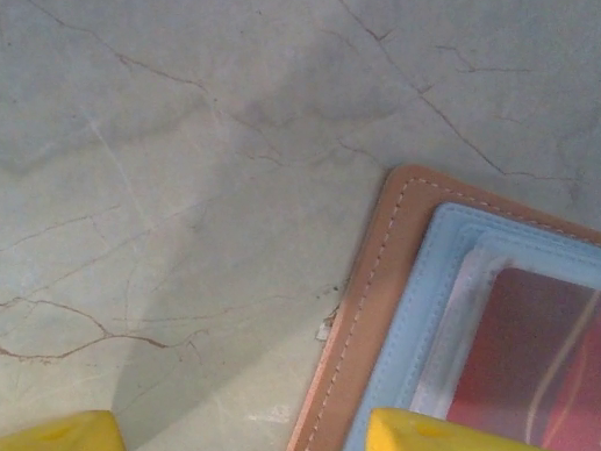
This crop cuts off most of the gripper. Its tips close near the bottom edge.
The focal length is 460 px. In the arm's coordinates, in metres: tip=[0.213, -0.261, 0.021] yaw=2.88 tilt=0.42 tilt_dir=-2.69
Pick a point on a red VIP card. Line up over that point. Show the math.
Red VIP card: pixel (536, 378)
Going straight down, the gripper lands at: (228, 418)
Error right in the picture ~ 0.069 m
Error up in the picture ~ 0.005 m
Picture right, in the arm's axes = (cos(yaw), sin(yaw)) = (cos(2.88), sin(2.88)) = (-0.966, 0.259)
Picture up, in the arm's axes = (-sin(yaw), cos(yaw)) = (-0.259, -0.966)
Move = error right * picture right + error up * picture up = 0.069 * (-0.966, 0.259) + 0.005 * (-0.259, -0.966) = (-0.068, 0.013) m
New position = tip + move = (0.213, -0.261) + (-0.068, 0.013) = (0.145, -0.248) m
Length of the move = sqrt((-0.068)**2 + 0.013**2) = 0.069 m
Lined up before moving (within 0.02 m)? 0.069 >= 0.02, so no
